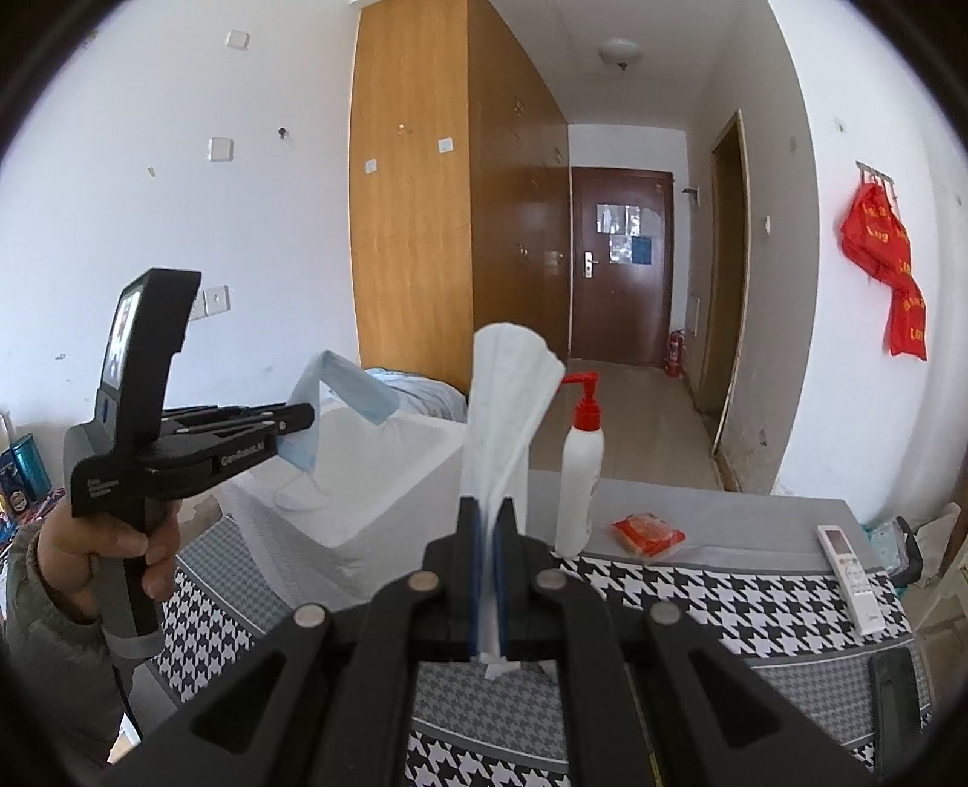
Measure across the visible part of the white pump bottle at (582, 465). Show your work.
Actual span ~ 3.8 cm
Edges: (561, 464), (601, 466)
Span in pixels = sqrt((601 - 561)**2 + (466 - 464)**2) = 40 px
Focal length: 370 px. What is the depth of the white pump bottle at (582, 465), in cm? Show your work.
Depth = focal length * actual span / span in pixels = 370 * 3.8 / 40 = 35.1 cm
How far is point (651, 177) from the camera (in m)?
2.83
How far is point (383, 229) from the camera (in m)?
1.39
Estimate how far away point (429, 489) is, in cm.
26.1
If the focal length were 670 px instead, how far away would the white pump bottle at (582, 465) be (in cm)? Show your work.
Depth = focal length * actual span / span in pixels = 670 * 3.8 / 40 = 63.6 cm
